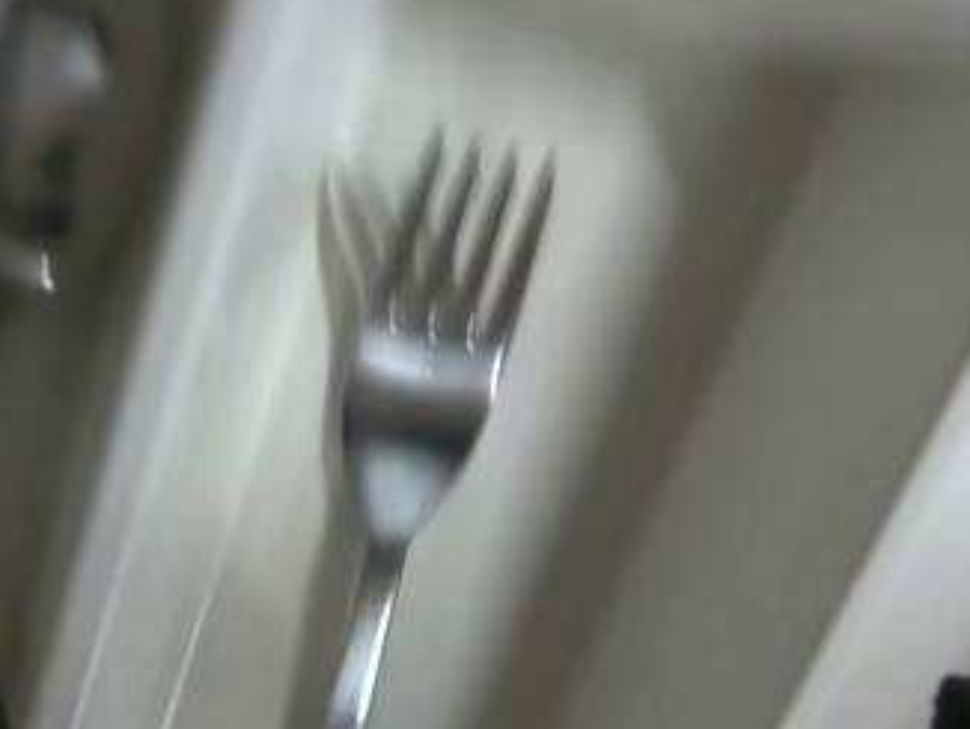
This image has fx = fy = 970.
The Euclidean distance from the gripper fingertips to the fork located at (441, 316) is 8.2 centimetres.
The distance from the fingertips to the white plastic five-compartment cutlery tray located at (950, 406) is 8.2 centimetres.
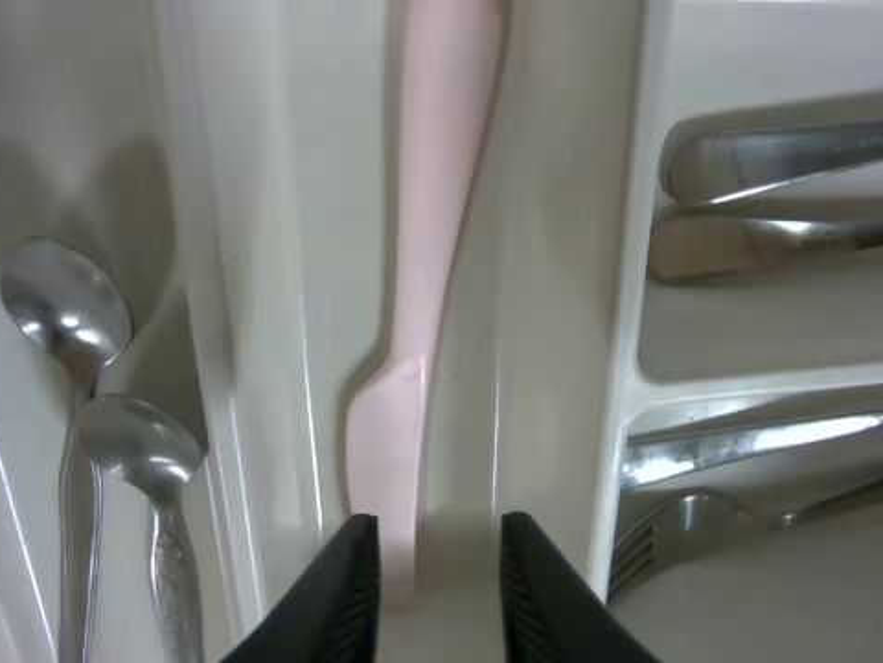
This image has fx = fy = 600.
The Euclidean distance from the gripper fingertips to the metal spoon located at (61, 297) is 10.5 centimetres.
The distance from the fingertips to the fork located at (703, 522) is 14.2 centimetres.
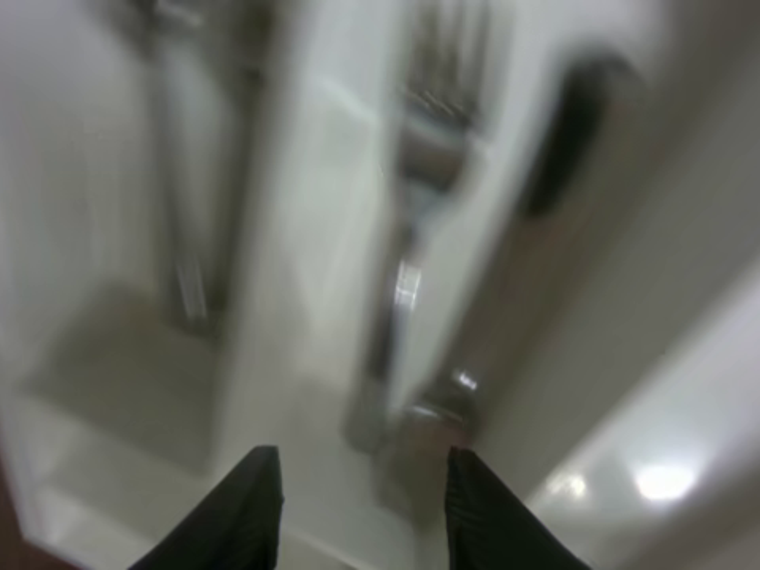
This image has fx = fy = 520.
The Euclidean distance from the gripper fingertips to the fork located at (444, 113) is 10.3 centimetres.
